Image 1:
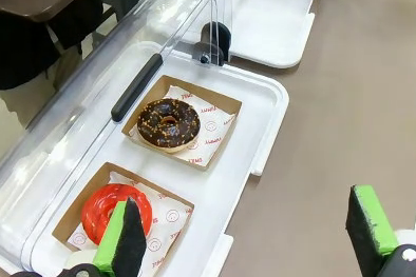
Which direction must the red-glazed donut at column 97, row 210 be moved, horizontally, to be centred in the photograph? Right
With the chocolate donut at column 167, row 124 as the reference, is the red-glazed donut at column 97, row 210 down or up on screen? Down
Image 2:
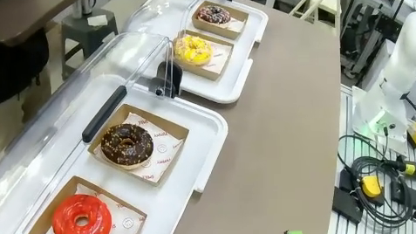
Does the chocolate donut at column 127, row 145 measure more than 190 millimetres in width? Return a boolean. False
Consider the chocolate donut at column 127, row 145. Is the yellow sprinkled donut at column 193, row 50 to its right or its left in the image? Right
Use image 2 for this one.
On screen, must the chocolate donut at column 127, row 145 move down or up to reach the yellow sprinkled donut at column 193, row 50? Up
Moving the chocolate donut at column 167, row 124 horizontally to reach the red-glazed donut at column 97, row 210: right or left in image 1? Left
